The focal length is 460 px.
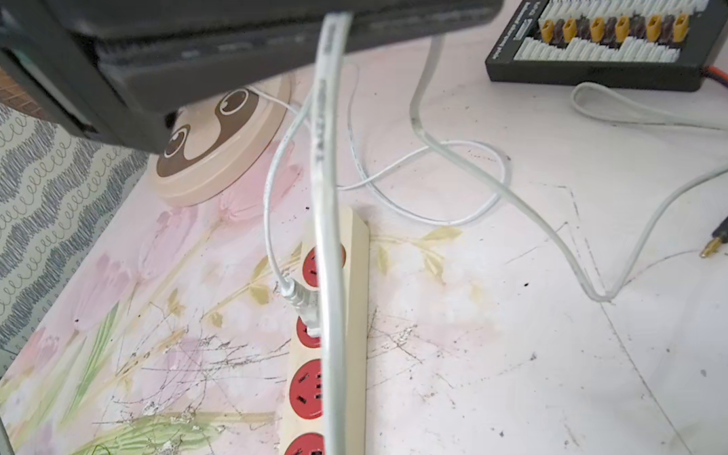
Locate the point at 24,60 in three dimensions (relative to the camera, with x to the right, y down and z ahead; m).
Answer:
(-0.066, -0.030, 0.087)

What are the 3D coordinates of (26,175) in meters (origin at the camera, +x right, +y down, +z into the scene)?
(-0.446, -0.062, 0.574)

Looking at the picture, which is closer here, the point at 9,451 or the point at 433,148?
the point at 433,148

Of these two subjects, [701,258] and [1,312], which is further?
[1,312]

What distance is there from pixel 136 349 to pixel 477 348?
34.4 centimetres

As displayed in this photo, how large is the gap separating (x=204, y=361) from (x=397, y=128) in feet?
0.853

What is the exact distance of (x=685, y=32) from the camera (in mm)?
322

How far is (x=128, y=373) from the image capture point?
423mm

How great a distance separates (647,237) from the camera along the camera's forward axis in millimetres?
275

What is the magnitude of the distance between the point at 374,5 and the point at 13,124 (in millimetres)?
653

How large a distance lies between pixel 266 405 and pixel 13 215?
0.479 m

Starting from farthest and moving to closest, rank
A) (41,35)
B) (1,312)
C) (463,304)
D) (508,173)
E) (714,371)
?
(1,312), (508,173), (463,304), (714,371), (41,35)

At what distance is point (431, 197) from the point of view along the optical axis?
14.40 inches

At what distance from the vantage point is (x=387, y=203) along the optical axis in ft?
1.253

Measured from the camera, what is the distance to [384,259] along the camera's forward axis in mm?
354

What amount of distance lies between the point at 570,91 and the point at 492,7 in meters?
0.298

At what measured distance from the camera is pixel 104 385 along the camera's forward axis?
1.413 ft

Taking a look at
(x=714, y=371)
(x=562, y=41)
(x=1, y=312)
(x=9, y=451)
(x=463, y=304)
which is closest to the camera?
(x=714, y=371)

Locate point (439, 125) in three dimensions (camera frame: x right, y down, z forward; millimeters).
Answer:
(62, -78, 406)

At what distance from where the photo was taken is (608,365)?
0.246 metres

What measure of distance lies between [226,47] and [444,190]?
28.9 cm

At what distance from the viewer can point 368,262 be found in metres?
0.358

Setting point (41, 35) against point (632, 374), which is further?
point (632, 374)
